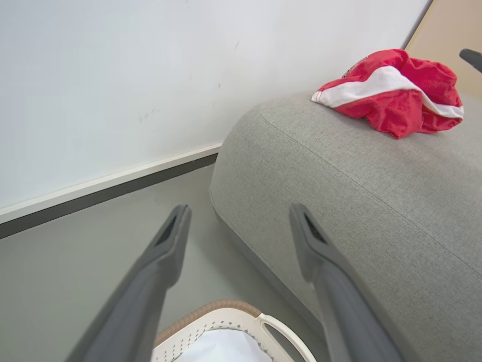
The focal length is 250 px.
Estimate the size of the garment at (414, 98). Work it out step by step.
Physical span: about 19.2 cm
Opposite edges: (348, 70), (461, 119)
Apparent span = sqrt((461 - 348)^2 + (119 - 70)^2) = 123 px
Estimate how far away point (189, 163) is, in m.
0.733
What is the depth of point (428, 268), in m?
0.272
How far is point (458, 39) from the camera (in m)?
1.001
